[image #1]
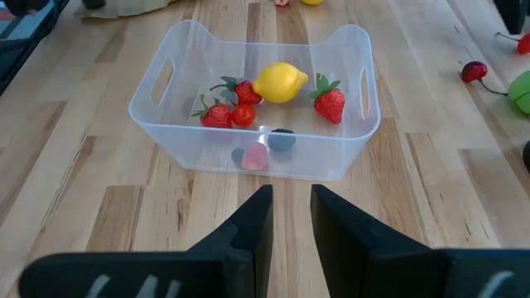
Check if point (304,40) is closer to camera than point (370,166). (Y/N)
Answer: N
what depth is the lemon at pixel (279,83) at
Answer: That's 0.276 meters.
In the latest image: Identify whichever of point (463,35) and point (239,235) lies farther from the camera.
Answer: Point (463,35) lies farther out.
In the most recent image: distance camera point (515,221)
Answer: Close to 0.237 meters.
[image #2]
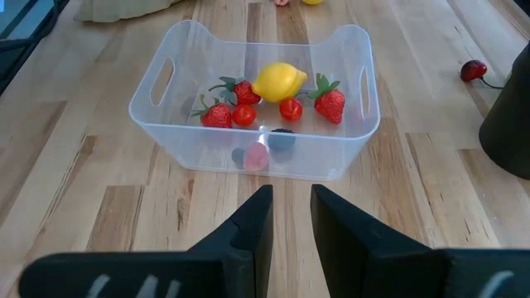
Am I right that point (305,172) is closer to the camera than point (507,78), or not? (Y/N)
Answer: Y
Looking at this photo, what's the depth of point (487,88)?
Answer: Roughly 0.323 meters from the viewpoint.
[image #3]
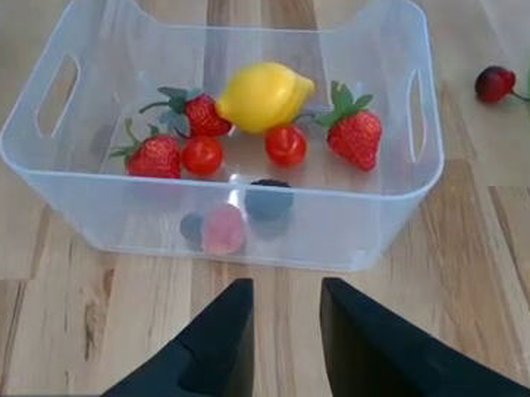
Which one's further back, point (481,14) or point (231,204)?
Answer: Point (481,14) sits farther back.
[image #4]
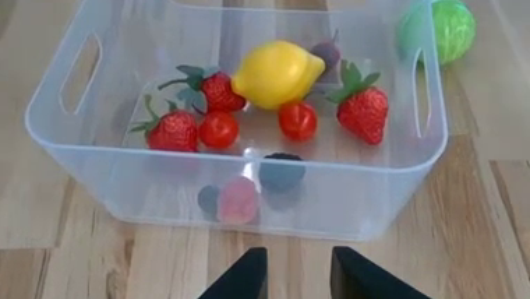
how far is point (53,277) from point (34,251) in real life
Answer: I get 0.022 meters.
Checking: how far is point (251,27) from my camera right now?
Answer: Depth: 0.336 meters.
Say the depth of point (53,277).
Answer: Point (53,277) sits about 0.250 meters away.
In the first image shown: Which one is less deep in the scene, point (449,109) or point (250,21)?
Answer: Point (449,109), I think.
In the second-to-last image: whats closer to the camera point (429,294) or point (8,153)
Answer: The nearer one is point (8,153).
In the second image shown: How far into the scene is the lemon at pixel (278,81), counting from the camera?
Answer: Its depth is about 0.276 meters.
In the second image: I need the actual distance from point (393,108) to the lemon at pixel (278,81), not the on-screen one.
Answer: approx 0.138 meters
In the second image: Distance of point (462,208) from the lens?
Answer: Depth: 0.244 meters.
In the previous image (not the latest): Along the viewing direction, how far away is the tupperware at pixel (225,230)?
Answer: The tupperware at pixel (225,230) sits about 0.238 meters away.
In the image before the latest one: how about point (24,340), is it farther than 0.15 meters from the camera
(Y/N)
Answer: Y
